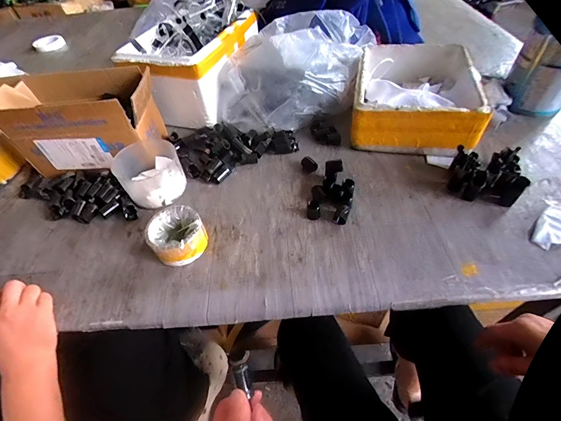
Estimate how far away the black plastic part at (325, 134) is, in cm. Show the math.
Edges: (309, 129), (341, 139)
True span ≈ 7.2 cm
Apparent span = √((341 − 309)² + (139 − 129)²) = 34 px
Focal length ≈ 300 px
Depth = focal length × true span / apparent span = 300 × 7.2 / 34 = 63.5 cm
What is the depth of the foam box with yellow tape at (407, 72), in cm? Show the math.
Edges: (351, 112), (492, 112)
True span ≈ 30.7 cm
Apparent span = 492 − 351 = 141 px
Depth = focal length × true span / apparent span = 300 × 30.7 / 141 = 65.3 cm
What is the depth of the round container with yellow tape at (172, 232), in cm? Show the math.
Edges: (144, 236), (208, 236)
True span ≈ 10.5 cm
Apparent span = 208 − 144 = 64 px
Depth = focal length × true span / apparent span = 300 × 10.5 / 64 = 49.2 cm
